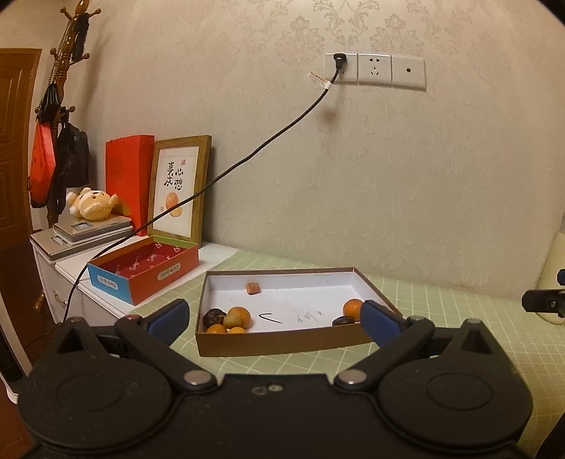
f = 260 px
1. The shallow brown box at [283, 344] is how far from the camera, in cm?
36.6cm
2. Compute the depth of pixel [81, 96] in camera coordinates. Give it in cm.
108.9cm
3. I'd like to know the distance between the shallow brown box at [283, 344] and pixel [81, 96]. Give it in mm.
1737mm
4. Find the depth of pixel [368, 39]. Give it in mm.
509mm
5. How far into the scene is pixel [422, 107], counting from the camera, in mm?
512mm
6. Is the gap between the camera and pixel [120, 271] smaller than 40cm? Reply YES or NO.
NO
